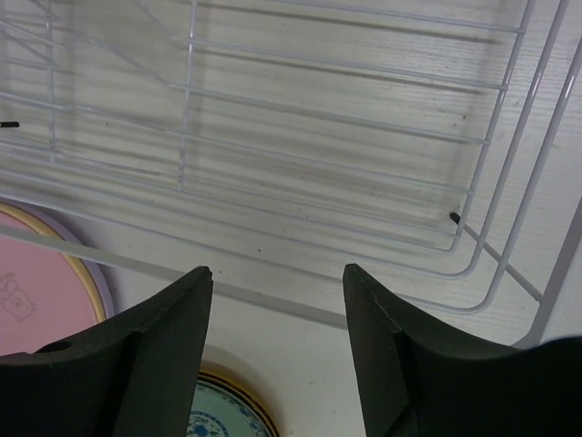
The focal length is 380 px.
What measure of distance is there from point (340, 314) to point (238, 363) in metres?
0.106

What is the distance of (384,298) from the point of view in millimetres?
103

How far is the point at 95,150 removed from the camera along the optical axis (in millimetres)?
306

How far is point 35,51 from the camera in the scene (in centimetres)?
29.4

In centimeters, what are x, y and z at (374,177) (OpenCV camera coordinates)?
(5.8, -2.8, 26.2)

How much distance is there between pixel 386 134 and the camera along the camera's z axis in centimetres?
25.4

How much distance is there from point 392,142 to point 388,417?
201 millimetres

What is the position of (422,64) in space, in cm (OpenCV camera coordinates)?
(8.2, -9.6, 23.8)

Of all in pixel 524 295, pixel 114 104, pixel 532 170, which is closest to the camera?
pixel 532 170

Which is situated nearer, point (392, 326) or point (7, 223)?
point (392, 326)

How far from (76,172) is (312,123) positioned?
203 millimetres

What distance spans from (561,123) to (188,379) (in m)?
0.250

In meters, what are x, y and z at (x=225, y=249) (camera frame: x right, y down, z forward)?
(-0.052, 0.025, 0.304)

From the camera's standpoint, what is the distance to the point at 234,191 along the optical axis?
28.8 centimetres

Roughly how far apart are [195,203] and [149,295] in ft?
0.331

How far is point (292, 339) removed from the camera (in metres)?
0.312

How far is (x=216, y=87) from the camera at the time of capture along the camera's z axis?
27.1 cm

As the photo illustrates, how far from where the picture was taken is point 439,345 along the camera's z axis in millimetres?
71

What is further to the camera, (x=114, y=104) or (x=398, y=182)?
(x=114, y=104)

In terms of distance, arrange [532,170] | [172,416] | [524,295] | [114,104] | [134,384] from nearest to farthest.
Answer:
1. [134,384]
2. [172,416]
3. [532,170]
4. [524,295]
5. [114,104]

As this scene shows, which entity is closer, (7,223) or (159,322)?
(159,322)

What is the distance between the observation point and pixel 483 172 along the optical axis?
0.807 ft

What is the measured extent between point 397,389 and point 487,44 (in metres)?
0.227
